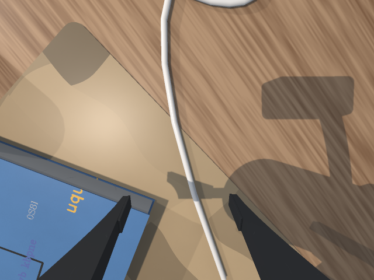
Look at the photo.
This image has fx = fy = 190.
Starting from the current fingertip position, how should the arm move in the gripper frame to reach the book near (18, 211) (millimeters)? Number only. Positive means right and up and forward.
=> -139, -27, 23
